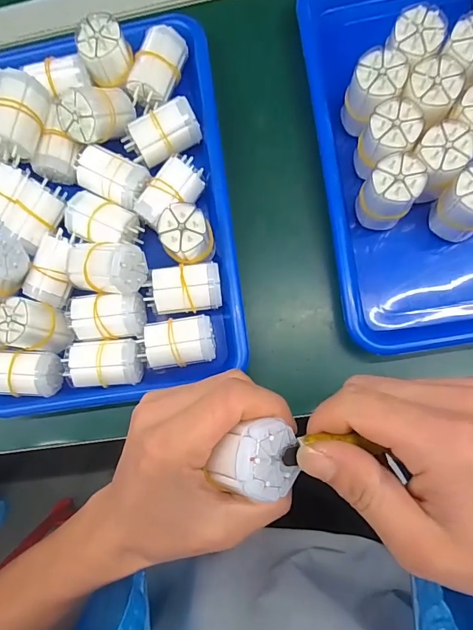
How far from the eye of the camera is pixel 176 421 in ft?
0.626

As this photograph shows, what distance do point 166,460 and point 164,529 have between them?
46 millimetres

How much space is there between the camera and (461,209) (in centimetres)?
32.1

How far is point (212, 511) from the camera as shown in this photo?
0.644 feet

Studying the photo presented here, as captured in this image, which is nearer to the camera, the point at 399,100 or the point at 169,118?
the point at 399,100

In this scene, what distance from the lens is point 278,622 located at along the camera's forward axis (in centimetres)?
30.6

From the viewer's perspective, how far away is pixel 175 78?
38.0cm

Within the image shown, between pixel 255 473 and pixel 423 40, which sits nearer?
pixel 255 473

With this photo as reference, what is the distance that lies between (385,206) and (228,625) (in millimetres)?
342

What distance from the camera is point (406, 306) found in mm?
362

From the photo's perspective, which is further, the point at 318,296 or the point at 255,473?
the point at 318,296

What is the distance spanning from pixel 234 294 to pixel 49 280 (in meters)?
0.156

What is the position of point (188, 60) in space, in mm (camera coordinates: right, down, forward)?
(-44, -226, 394)

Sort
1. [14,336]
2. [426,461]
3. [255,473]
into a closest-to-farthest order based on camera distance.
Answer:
[426,461] < [255,473] < [14,336]

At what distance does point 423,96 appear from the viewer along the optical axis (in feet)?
1.081

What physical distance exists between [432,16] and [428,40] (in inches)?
0.69

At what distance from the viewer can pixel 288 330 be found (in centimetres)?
37.1

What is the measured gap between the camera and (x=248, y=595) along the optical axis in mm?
339

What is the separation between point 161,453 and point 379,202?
0.850ft

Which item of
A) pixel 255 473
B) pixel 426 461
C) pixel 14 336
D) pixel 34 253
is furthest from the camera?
pixel 34 253

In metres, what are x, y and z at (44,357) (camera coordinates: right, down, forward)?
(-0.165, 0.037, 0.348)

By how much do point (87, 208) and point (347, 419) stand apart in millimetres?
281

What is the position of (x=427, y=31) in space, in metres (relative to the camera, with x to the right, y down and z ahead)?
(0.139, -0.207, 0.335)
